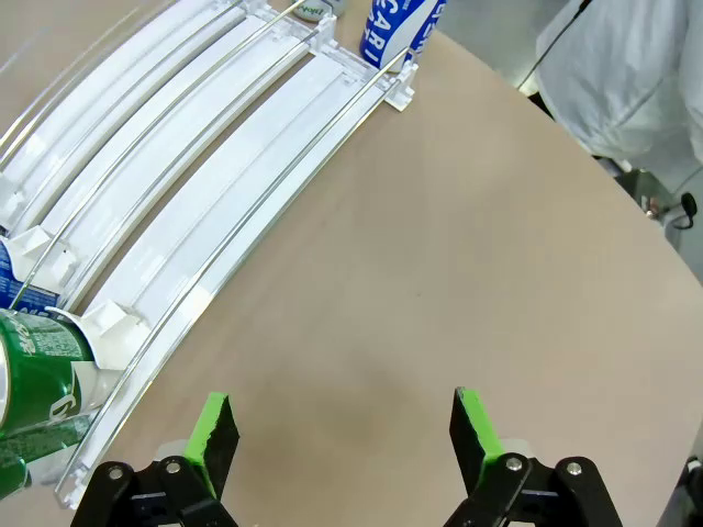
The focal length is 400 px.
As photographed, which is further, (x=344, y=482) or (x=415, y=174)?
(x=415, y=174)

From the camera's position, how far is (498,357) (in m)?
0.270

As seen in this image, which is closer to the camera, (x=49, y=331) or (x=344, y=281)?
(x=49, y=331)

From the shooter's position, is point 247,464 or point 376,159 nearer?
point 247,464

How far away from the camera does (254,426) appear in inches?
9.19

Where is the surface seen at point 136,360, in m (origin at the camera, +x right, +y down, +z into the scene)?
(-0.130, 0.053, 0.215)

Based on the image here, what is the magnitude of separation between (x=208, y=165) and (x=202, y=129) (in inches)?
1.21

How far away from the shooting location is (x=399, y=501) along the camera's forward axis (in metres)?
0.238

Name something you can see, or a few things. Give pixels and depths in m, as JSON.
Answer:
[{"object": "rack", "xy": [236, 192], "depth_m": 0.255}, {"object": "green can", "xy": [33, 368], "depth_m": 0.111}]

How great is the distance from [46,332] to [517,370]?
0.289 meters

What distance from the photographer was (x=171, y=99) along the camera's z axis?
26.1 cm

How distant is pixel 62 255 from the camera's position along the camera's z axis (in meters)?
0.219

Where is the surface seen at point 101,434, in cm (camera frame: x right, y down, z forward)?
(-16.0, 10.3, 20.7)

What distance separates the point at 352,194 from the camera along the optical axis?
0.903ft

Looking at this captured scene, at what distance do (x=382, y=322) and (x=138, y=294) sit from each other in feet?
0.523

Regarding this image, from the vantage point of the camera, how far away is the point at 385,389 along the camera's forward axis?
0.252m

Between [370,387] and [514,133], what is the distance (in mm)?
241

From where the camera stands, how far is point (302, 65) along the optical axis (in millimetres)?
287
